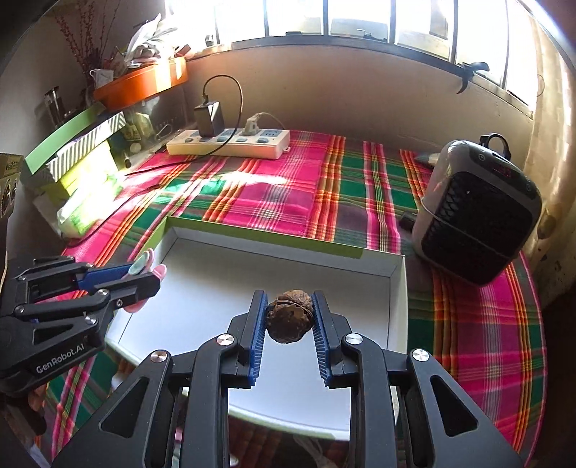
### How much distance lies between the point at (329, 217) and the shallow white cardboard box at (215, 285), point to point? [centimeters] Reply in plain English.
It's about 14.3 centimeters.

### The brown wrinkled walnut at (288, 317) further away than the point at (363, 72)? (Y/N)
N

### What's farther from the viewpoint: the point at (329, 217) or the point at (208, 235)? Reply in plain English.
I think the point at (329, 217).

### Which of these two is further from the camera: the point at (156, 77), the shallow white cardboard box at (215, 285)? Reply in plain English.
It's the point at (156, 77).

### Of the point at (117, 148) and the point at (226, 235), which one is farther from the camera? Reply in plain English.
The point at (117, 148), by depth.

### How far away from the viewer does the point at (104, 276) sit? [centimeters] Reply in plain English.
That's 11.7 centimeters.

